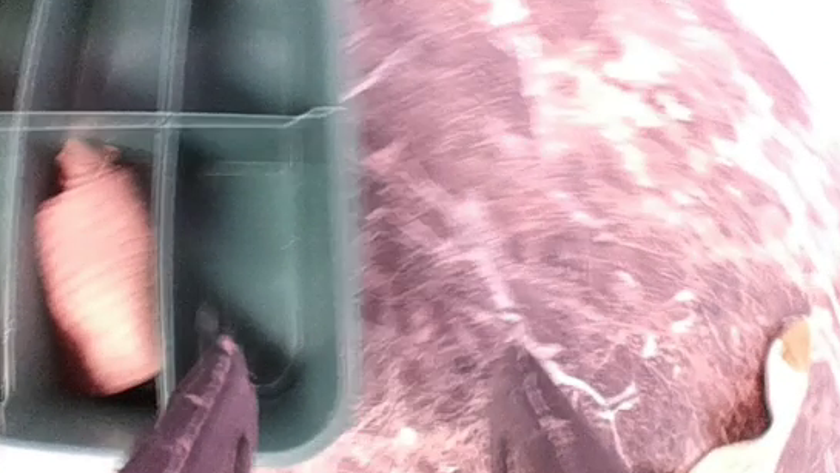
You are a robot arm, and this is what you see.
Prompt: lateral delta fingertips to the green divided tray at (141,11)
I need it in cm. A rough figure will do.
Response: 12 to the left

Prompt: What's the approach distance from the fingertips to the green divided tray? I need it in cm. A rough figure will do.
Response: 21

